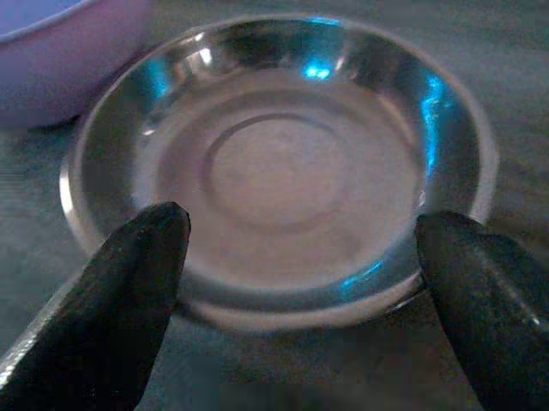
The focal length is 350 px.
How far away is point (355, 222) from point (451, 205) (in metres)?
0.037

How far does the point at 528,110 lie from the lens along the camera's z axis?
0.164 meters

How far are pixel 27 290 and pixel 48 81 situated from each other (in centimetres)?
9.1

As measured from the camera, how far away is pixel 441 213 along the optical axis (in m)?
0.090

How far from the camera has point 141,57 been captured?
0.171m

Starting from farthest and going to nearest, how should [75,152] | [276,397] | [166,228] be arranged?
[75,152] → [276,397] → [166,228]

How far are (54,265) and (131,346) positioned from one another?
90 millimetres

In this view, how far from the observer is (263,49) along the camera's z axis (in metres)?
0.186

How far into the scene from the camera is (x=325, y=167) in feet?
0.541

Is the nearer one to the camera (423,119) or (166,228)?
(166,228)

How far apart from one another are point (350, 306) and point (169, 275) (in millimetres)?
49

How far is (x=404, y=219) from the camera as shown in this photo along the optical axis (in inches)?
5.60

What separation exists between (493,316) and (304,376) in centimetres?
6.5

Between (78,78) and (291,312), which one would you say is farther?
(78,78)

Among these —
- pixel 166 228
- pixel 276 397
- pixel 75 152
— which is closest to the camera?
pixel 166 228

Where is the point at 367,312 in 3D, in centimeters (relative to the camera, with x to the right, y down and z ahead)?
(2.5, 3.0, 9.4)

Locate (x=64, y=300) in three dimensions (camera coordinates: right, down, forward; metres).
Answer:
(-0.036, 0.016, 0.058)

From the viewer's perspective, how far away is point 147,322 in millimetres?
70

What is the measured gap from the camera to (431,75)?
0.158 metres

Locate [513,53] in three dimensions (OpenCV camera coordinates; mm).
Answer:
(130, -82, 189)

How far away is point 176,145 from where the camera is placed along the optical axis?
17.5 centimetres

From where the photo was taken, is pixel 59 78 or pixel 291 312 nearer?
pixel 291 312
